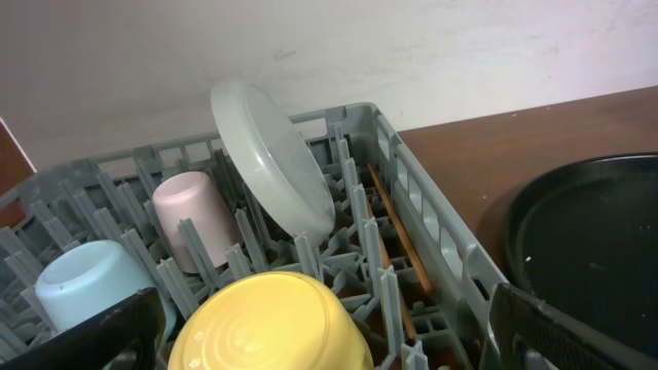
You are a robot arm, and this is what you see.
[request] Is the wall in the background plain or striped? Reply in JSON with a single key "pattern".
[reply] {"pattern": "plain"}
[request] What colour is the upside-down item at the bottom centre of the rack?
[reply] Yellow
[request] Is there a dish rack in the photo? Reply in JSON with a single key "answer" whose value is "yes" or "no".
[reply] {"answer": "yes"}
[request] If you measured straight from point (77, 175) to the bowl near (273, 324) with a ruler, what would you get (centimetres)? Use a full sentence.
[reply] The segment joining point (77, 175) and the bowl near (273, 324) has a length of 45 centimeters.
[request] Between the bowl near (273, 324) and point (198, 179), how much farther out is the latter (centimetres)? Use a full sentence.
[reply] The front-to-back separation from the bowl near (273, 324) back to point (198, 179) is 15 centimeters.
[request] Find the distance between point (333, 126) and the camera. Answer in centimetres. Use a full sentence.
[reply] Measured from the camera, point (333, 126) is 48 centimeters away.
